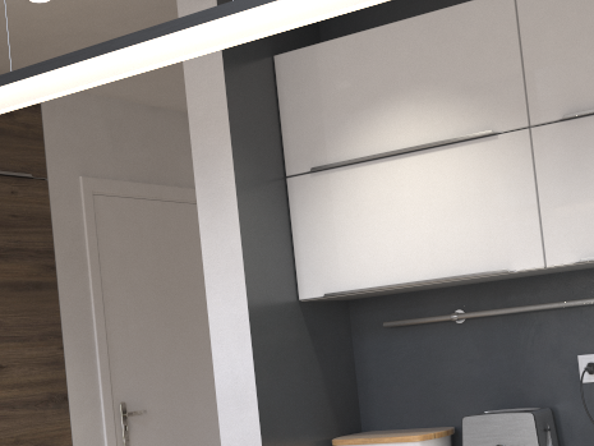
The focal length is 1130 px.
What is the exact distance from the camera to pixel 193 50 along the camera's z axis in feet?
5.69

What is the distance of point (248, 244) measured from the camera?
11.2ft

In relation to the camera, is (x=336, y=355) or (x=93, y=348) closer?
(x=336, y=355)

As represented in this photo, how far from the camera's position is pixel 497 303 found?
358 centimetres

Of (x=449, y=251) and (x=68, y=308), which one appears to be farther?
(x=68, y=308)

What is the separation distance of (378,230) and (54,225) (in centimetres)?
172

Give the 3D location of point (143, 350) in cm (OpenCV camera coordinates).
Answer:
(-68, 57, 499)

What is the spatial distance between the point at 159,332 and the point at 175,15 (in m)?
1.64

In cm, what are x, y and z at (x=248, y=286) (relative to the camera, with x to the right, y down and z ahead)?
(-15, 19, 339)

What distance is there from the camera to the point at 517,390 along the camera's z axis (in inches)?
139

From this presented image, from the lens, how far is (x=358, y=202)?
11.5 feet

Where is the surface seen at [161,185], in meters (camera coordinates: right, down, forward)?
(-0.63, -0.17, 5.27)

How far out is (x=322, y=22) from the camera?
13.1 feet

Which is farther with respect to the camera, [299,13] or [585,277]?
[585,277]

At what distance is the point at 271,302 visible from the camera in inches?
137

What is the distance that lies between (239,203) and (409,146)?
0.54 metres

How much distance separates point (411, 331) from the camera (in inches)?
147

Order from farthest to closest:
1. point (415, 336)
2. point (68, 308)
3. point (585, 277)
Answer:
1. point (68, 308)
2. point (415, 336)
3. point (585, 277)

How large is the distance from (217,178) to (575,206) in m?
1.06

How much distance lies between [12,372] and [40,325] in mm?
245

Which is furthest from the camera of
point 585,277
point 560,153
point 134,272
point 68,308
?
point 134,272

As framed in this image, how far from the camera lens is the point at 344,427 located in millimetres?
3730

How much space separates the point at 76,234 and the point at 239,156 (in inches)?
59.8
